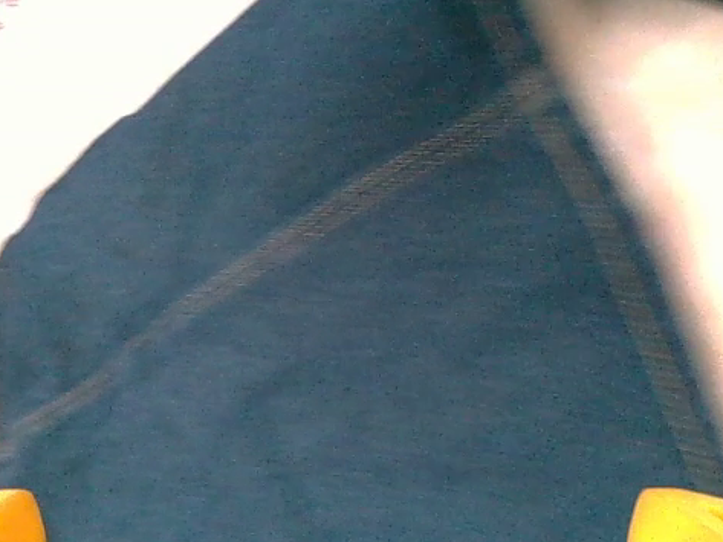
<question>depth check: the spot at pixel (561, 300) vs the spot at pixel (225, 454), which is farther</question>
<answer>The spot at pixel (225, 454)</answer>
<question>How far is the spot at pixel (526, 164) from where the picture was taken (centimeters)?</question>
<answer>21.4 cm</answer>
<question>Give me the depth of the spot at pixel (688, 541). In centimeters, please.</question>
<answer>8.1 cm</answer>
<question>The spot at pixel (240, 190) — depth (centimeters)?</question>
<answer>28.3 cm</answer>
